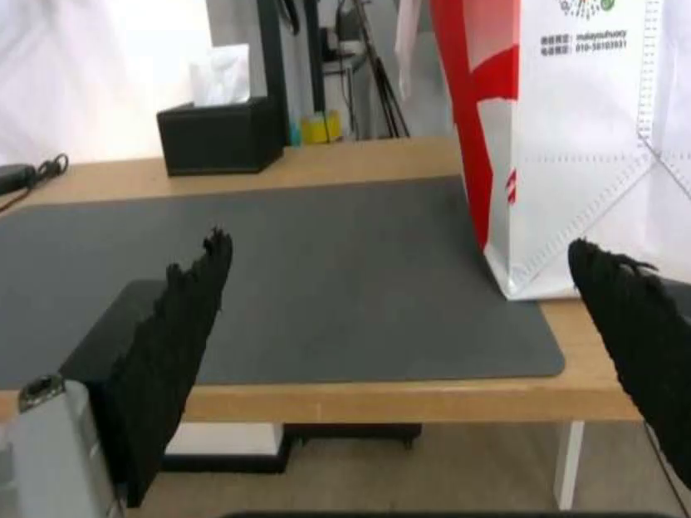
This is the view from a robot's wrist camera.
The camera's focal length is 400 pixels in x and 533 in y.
What distance separates point [595, 397] from the camera (cm)?
Answer: about 28.1 centimeters
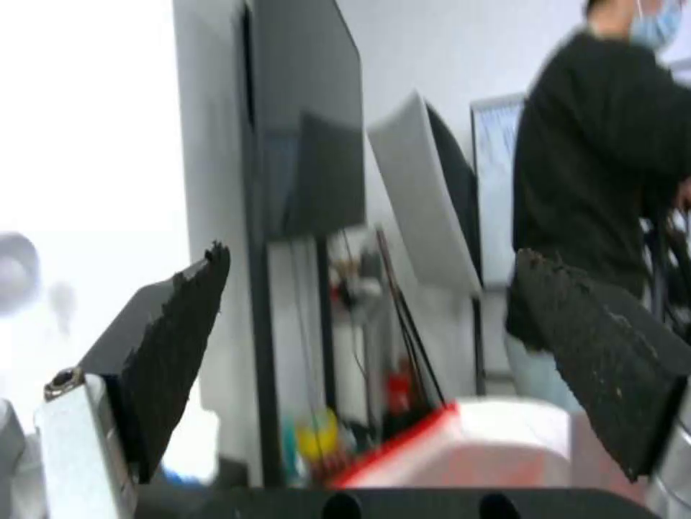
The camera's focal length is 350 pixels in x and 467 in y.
What distance separates point [83, 122] from the camera (cm)?
Answer: about 79.9 centimeters
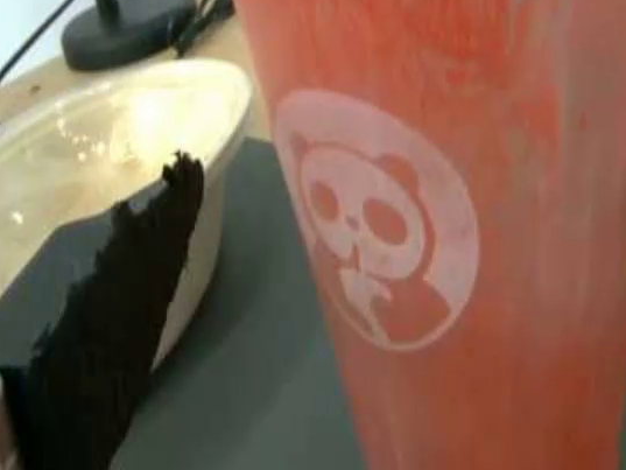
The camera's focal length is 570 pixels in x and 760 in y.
What distance separates point [35, 355] from the camera (cm)?
Answer: about 7.7 centimeters
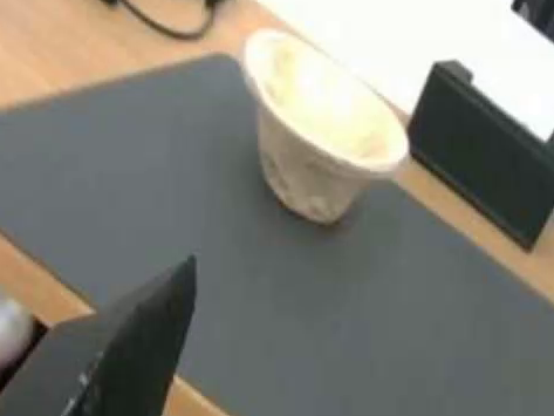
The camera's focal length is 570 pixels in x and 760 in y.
What distance separates point [430, 204] from the camera (cm)?
Answer: about 64.2 centimeters
